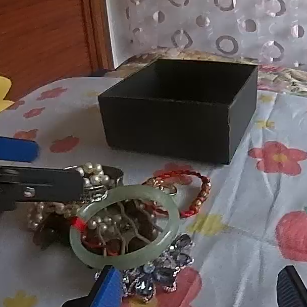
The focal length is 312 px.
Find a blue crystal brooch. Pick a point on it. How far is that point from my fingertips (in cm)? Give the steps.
Where the fingertips would meet: at (202, 280), depth ≈ 12.9 cm
Blue crystal brooch: at (158, 274), depth ≈ 17.1 cm
Ahead = object depth - fingertip depth = 17.1 - 12.9 = 4.2 cm
Right of the fingertips ≈ -2.4 cm
Down from the fingertips ≈ 0.8 cm
Total distance = sqrt(ahead^2 + right^2 + down^2) = sqrt(4.2^2 + (-2.4)^2 + 0.8^2) = 4.9 cm
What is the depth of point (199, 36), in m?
1.97
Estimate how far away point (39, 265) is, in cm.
18.8
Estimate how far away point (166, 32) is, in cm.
201.6
